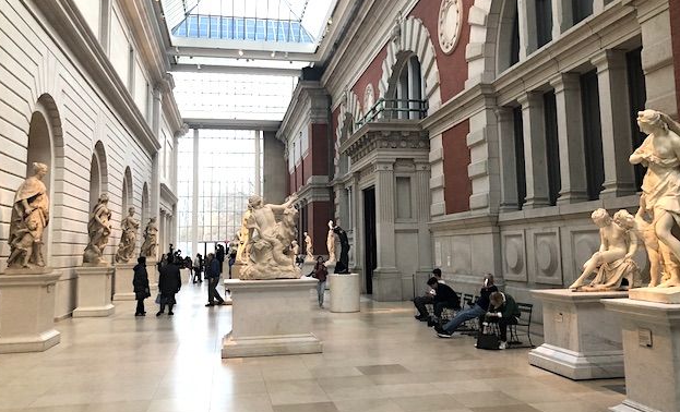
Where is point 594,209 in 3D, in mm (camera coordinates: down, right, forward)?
(61, 4018, 8526)

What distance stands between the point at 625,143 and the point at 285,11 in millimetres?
26037

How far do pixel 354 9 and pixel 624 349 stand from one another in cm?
1948

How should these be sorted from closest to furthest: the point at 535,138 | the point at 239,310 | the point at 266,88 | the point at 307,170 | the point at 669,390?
the point at 669,390 < the point at 239,310 < the point at 535,138 < the point at 307,170 < the point at 266,88

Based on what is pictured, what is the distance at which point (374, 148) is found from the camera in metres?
15.9

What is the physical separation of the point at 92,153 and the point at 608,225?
14.6 meters

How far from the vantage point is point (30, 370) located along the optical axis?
7199 mm

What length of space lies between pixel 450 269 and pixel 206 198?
36596 millimetres

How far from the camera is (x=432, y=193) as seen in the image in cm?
1539

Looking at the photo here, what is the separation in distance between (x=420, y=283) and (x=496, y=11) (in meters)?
7.55

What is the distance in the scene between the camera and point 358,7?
21.3 meters

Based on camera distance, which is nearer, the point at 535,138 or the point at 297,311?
the point at 297,311

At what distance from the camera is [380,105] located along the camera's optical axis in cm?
1742

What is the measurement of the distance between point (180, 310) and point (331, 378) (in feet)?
31.1

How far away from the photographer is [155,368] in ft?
23.3

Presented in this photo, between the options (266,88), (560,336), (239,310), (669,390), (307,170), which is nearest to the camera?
(669,390)

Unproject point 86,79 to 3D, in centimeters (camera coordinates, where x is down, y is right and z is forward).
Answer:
(-357, -711, 1546)

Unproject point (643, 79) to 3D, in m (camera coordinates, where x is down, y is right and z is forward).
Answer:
(-1.95, 4.67, 8.32)

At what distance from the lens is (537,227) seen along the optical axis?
10.2 meters

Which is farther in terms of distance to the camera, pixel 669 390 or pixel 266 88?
pixel 266 88

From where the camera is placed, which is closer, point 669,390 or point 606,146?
point 669,390

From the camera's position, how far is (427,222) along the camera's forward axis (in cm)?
1571

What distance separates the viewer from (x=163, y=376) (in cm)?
662
